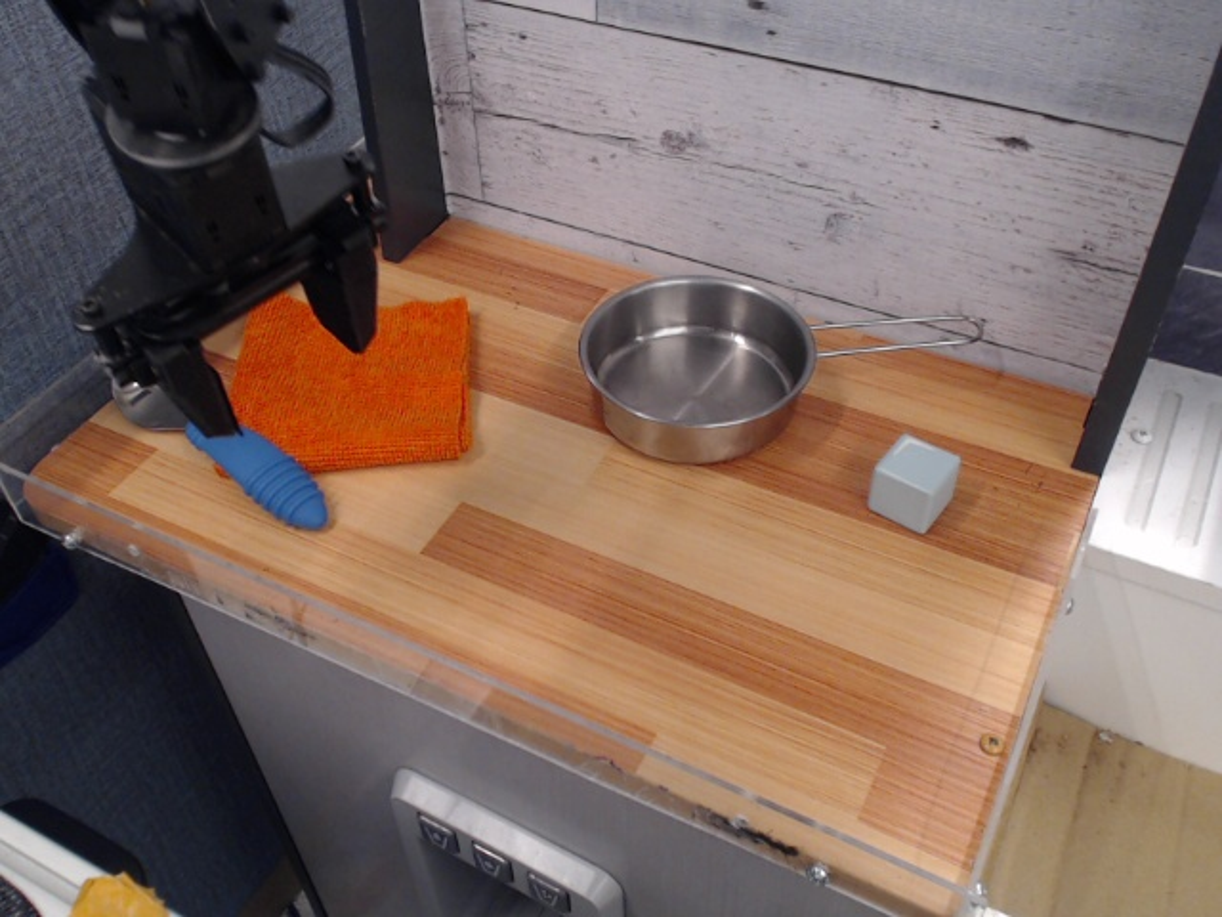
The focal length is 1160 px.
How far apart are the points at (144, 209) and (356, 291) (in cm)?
6.9
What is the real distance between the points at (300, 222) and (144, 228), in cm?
4.6
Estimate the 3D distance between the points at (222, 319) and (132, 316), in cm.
3.3
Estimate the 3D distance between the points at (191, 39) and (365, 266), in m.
0.107
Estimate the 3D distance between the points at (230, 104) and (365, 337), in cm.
11.0
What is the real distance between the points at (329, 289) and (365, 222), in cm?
3.2
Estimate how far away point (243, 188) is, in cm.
32.8
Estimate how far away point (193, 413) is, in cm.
36.5
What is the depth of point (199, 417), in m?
0.367
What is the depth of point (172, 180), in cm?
31.1
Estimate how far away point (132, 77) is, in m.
0.292
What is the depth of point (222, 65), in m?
0.300
